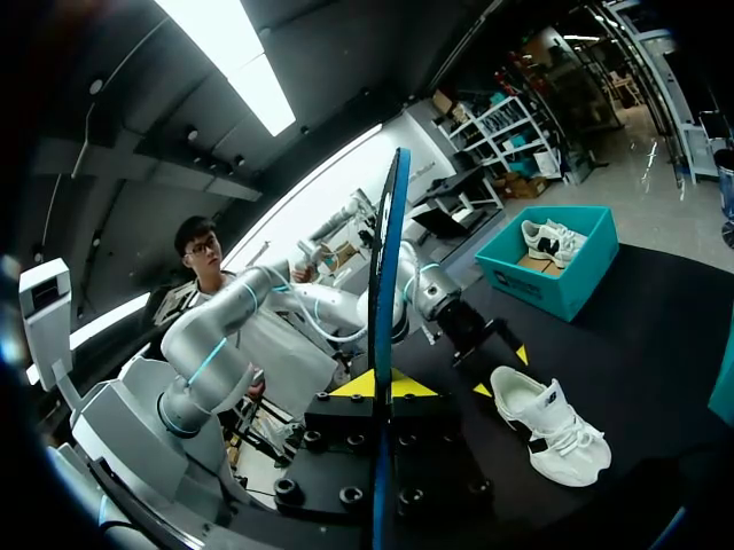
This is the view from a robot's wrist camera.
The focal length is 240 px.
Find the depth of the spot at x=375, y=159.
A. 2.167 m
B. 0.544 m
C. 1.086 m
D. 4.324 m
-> D
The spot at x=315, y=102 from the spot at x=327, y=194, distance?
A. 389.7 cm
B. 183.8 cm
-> B
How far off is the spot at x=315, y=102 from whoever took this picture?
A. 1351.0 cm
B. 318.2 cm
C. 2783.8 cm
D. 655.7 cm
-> B
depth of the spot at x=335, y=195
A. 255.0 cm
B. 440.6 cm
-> B
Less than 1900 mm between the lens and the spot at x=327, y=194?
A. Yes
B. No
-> B
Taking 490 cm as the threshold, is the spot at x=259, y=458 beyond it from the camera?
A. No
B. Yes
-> A
